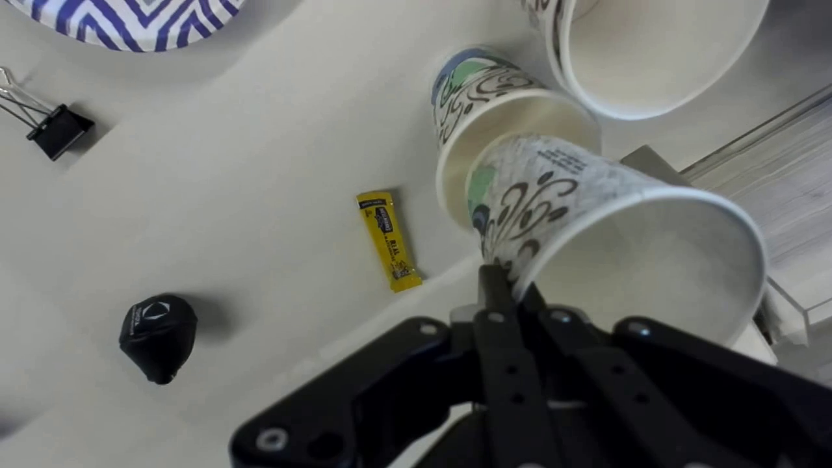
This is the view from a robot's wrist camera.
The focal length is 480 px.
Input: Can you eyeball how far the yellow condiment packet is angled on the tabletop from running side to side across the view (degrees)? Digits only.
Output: 75
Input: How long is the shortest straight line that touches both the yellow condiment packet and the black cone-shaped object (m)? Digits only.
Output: 0.16
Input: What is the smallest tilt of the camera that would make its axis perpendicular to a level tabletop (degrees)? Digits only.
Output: 39
